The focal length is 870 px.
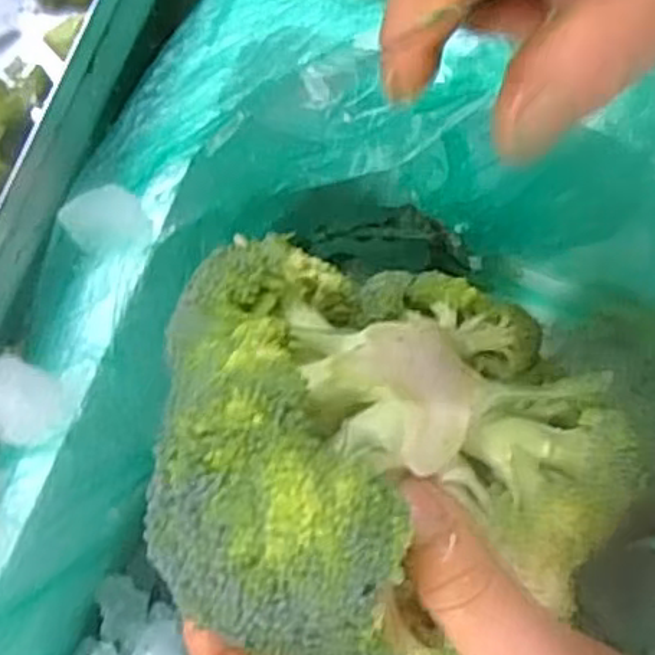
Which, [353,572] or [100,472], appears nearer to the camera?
[353,572]

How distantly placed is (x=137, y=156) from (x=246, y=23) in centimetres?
7.7

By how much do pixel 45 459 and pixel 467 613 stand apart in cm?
20.2

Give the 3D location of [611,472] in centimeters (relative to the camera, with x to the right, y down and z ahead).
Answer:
(7.4, 3.7, 22.5)

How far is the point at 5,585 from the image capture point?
35.2cm

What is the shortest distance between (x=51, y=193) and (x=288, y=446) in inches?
8.04

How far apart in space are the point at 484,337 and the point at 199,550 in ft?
0.382

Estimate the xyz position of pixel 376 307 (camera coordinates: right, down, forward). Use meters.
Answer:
(0.015, -0.007, 0.266)

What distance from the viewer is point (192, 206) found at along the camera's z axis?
0.370 metres

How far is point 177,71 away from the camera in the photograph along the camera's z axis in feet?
1.199

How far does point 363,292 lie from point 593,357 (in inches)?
9.38

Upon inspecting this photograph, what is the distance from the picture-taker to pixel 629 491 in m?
0.228

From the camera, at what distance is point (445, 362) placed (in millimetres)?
232

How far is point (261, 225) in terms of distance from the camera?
441 millimetres

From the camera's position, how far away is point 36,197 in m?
0.341

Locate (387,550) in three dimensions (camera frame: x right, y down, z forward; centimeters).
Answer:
(1.2, 4.5, 17.8)

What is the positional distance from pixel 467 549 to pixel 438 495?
16 mm

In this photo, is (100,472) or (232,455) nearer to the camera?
(232,455)

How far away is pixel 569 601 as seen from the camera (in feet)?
0.739

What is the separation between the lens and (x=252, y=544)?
7.04 inches
